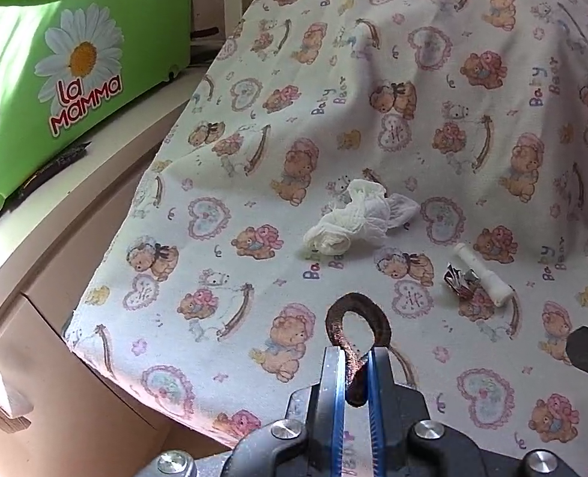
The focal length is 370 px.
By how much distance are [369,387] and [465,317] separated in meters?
0.126

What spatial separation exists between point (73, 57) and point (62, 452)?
1.300 feet

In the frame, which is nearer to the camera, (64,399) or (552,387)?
(552,387)

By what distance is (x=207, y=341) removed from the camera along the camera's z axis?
195 mm

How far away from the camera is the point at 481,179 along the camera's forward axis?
0.239m

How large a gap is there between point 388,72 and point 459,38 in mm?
62

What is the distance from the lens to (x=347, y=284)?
0.222 m

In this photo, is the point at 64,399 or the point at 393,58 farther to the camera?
the point at 64,399

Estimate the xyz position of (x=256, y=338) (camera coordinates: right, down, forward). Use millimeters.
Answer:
(-22, 54, 197)

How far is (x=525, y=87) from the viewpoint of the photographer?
208 millimetres

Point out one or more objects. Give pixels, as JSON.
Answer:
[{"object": "brown ring", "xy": [357, 327]}]

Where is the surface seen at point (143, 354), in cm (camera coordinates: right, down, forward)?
(-8.7, 6.3, 18.8)

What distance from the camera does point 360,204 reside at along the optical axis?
238 mm

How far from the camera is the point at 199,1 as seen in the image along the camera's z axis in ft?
1.546

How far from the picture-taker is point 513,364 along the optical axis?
0.173 meters

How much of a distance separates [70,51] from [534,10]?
39.1 centimetres

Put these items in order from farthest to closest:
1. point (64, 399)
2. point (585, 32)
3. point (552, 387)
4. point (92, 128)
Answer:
point (92, 128)
point (64, 399)
point (585, 32)
point (552, 387)

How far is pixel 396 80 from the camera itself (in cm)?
25.1
